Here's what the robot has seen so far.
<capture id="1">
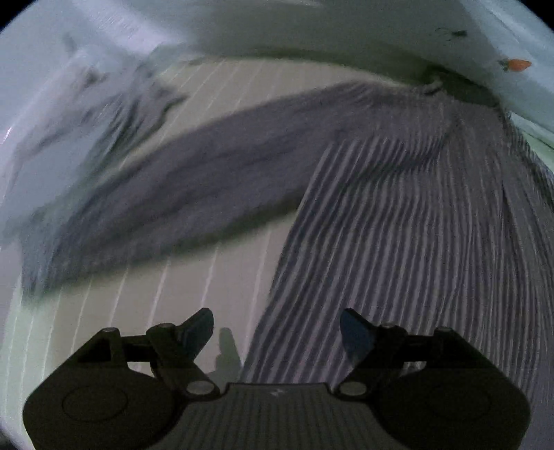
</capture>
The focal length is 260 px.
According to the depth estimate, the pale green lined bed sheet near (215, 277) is 18.9 cm from the camera.
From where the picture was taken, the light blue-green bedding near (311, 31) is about 29.9 cm away.
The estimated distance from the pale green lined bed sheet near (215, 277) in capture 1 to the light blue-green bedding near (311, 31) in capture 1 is 40.2 cm.
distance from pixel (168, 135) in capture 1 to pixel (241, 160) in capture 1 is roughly 11.5 cm
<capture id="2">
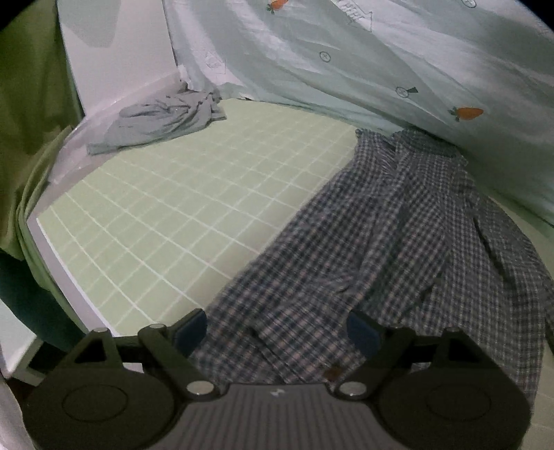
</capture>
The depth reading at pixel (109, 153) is 49.0 cm.
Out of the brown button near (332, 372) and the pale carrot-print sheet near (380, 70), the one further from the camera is the pale carrot-print sheet.
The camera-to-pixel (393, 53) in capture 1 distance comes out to 29.8 cm.
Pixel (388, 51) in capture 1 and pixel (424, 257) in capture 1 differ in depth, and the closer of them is pixel (424, 257) in capture 1.
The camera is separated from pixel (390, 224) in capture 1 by 20.7 cm.
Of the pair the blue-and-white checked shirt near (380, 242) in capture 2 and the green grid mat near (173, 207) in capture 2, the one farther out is the green grid mat.
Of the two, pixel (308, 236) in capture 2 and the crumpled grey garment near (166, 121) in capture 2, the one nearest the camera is pixel (308, 236) in capture 2.
